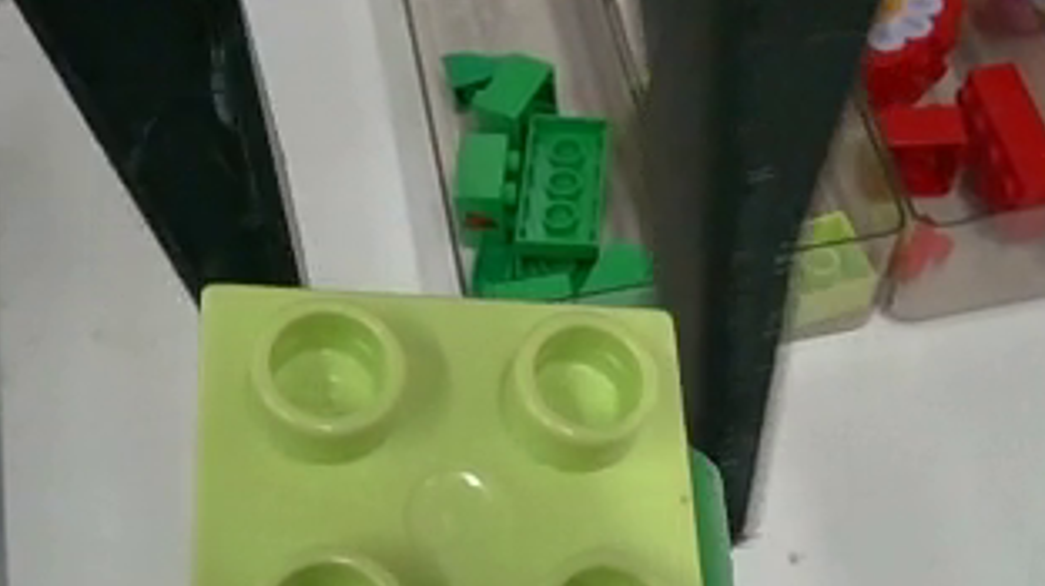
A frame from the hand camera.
Prompt: If the small red lego @ (922, 132) tows the small green lego @ (564, 149) behind it, which way is the pair heading in the image, left or right?
a: right
b: left
Response: a

Prompt: Numbering the items starting from the image's left edge, which gets number 1, the small red lego @ (922, 132) or the small green lego @ (564, 149)?
a: the small red lego
b: the small green lego
Response: b

